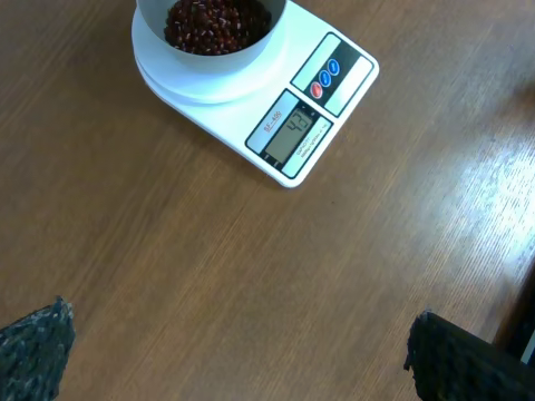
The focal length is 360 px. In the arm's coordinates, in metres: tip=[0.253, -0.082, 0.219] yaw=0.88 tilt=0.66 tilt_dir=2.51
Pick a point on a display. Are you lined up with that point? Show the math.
Display: pixel (288, 126)
Where the gripper would land, going straight down: (256, 291)
Offset right in the image ≈ 0.029 m
Offset up in the image ≈ 0.147 m
Image right, in the arm's axes = (cos(yaw), sin(yaw)) = (cos(0.88), sin(0.88)) = (0.637, 0.771)
Image up, in the arm's axes = (-sin(yaw), cos(yaw)) = (-0.771, 0.637)
Move = offset right × image right + offset up × image up = 0.029 × (0.637, 0.771) + 0.147 × (-0.771, 0.637) = (-0.095, 0.116) m
New position = tip + move = (0.253, -0.082) + (-0.095, 0.116) = (0.158, 0.034) m
Length of the move = √((-0.095)² + 0.116²) = 0.150 m
Lined up (within 0.02 m)? 0.150 ≥ 0.02, so no
